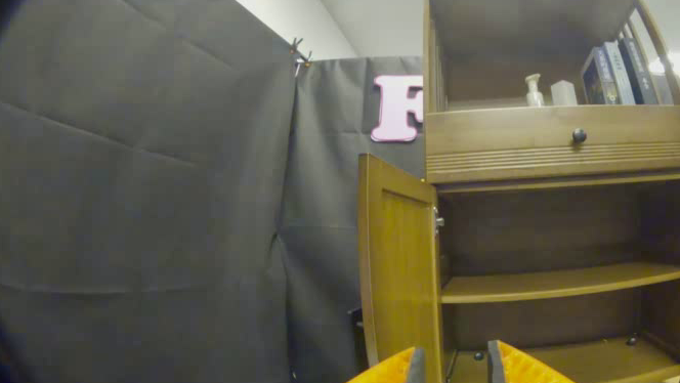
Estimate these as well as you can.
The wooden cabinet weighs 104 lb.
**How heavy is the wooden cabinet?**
104 lb

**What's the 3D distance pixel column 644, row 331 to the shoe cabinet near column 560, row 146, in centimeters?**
75.1 centimeters

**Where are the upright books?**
They are on the top shelf of the wooden cabinet, next to a small white object.

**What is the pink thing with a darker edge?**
It is a large letter F.

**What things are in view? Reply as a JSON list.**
["wooden cabinet", "open cabinet door", "books", "small white objects", "pink letter F", "dark curtain", "orange and grey gripper fingers"]

